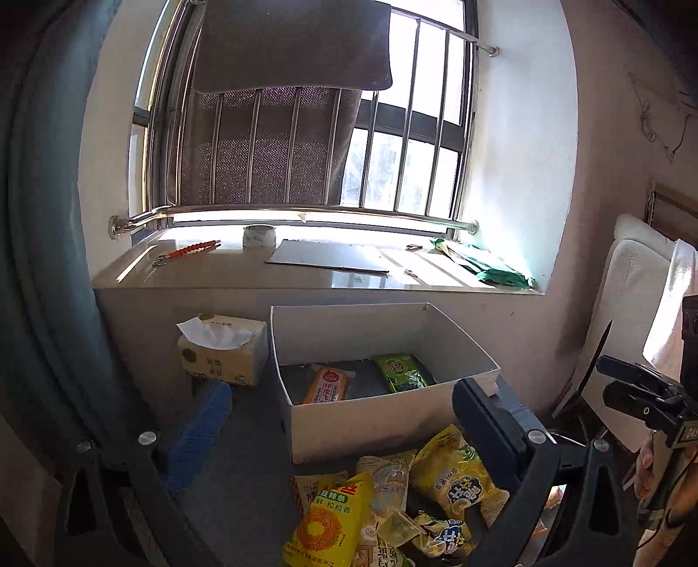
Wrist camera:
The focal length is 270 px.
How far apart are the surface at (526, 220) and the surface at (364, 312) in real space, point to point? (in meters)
About 0.68 meters
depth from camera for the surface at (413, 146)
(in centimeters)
About 82 centimeters
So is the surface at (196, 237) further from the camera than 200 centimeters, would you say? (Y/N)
N
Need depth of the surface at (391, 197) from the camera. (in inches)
About 35 inches
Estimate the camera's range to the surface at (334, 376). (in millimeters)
About 436 millimeters
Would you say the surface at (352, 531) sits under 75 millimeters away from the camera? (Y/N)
N
